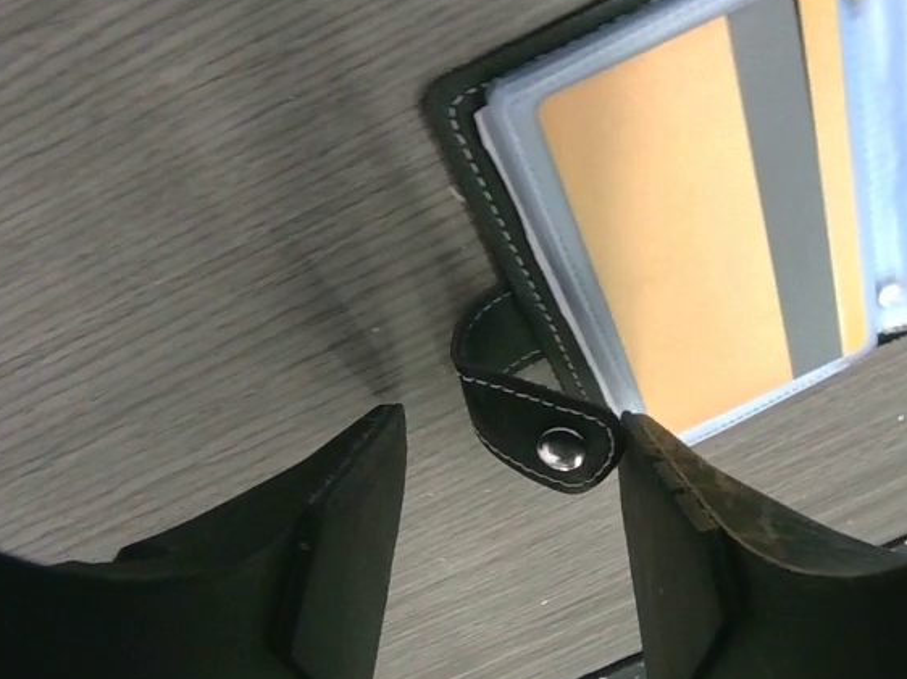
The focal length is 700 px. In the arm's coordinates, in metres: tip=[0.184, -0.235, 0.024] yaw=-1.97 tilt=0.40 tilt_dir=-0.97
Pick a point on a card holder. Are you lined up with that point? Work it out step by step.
Card holder: pixel (760, 192)
Spot straight below the gripper: (506, 424)
Error right in the image ≈ 0.051 m
Error up in the image ≈ 0.047 m
Image right, in the arm's axes = (cos(yaw), sin(yaw)) = (cos(-1.97), sin(-1.97)) = (-0.389, -0.921)
Image up, in the arm's axes = (-sin(yaw), cos(yaw)) = (0.921, -0.389)
Move = error right × image right + error up × image up = 0.051 × (-0.389, -0.921) + 0.047 × (0.921, -0.389) = (0.023, -0.065) m
Target = tip + move = (0.184, -0.235) + (0.023, -0.065) = (0.207, -0.300) m
Length of the move = √(0.023² + (-0.065)²) = 0.069 m
Lined up (within 0.02 m)? 0.069 ≥ 0.02, so no
